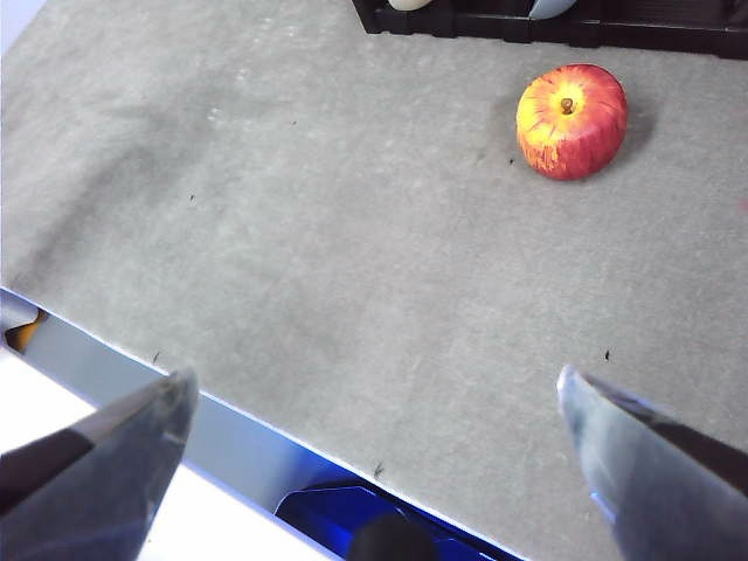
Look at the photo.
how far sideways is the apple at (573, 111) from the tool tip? 12.2 cm to the right
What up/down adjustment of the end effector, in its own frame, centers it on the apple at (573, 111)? 5.0 cm up
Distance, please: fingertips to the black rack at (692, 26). approximately 39.4 cm
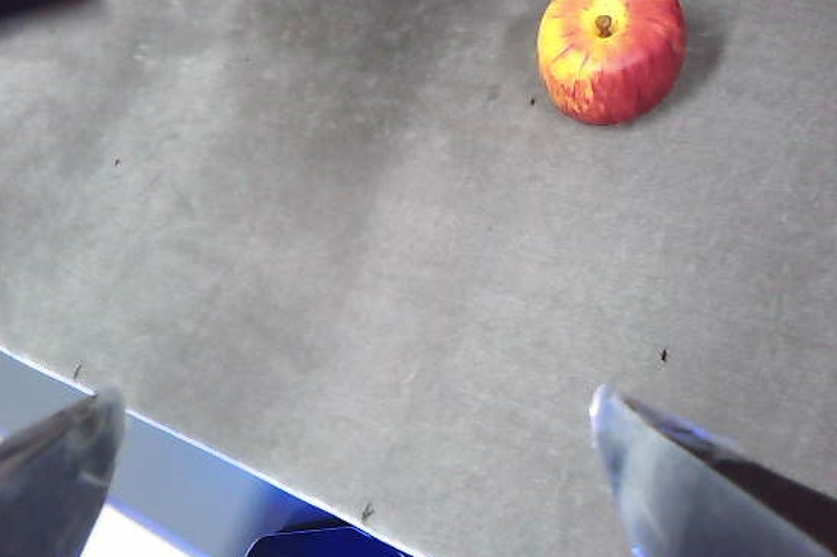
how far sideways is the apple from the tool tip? 12.0 cm to the right
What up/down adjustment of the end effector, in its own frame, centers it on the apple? 6.3 cm up
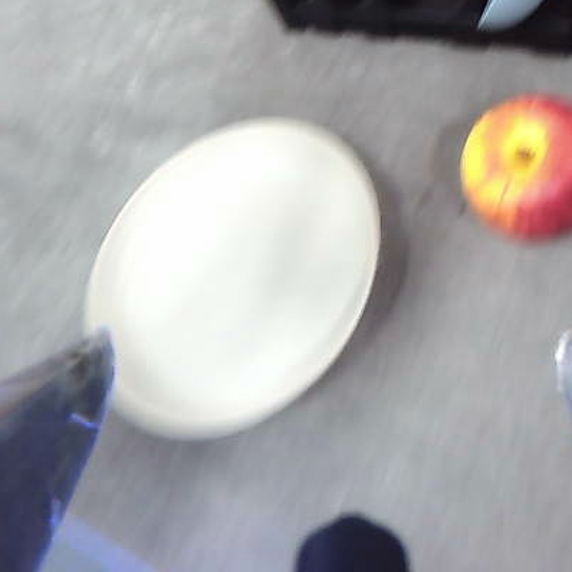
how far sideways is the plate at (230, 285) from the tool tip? 7.2 cm to the left
